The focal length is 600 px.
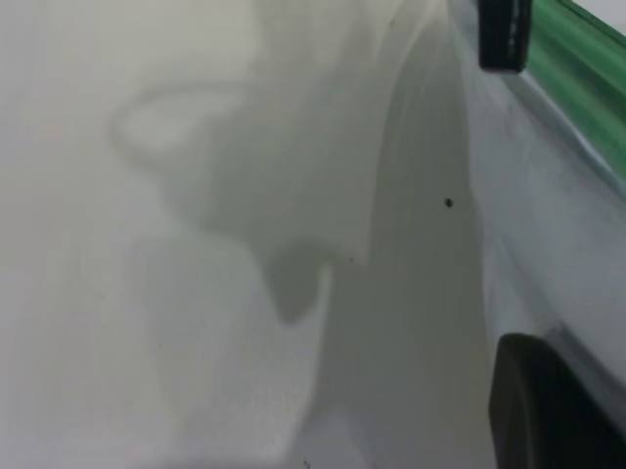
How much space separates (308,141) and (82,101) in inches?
3.76

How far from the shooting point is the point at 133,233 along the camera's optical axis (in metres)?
0.237

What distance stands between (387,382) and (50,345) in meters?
0.125

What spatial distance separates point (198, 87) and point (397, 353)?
5.63 inches

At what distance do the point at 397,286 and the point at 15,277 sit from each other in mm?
146

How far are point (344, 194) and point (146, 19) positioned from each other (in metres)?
0.120

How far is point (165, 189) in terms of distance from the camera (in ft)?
0.804

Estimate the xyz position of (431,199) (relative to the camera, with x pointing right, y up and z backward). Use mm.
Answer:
(50, 19, -265)

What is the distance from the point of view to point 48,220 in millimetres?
232

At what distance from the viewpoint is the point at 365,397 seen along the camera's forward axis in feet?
0.753

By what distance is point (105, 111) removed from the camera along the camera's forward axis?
0.826 feet

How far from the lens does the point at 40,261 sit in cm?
22.6

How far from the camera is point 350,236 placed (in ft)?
0.830

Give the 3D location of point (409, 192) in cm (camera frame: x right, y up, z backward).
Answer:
(4.0, 2.2, -26.5)

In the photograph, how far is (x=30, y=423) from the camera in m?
0.207

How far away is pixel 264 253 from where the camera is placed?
24.4 centimetres

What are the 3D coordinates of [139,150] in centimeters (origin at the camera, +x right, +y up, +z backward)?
(-7.4, 3.8, -24.9)

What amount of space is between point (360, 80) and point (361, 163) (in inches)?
1.72
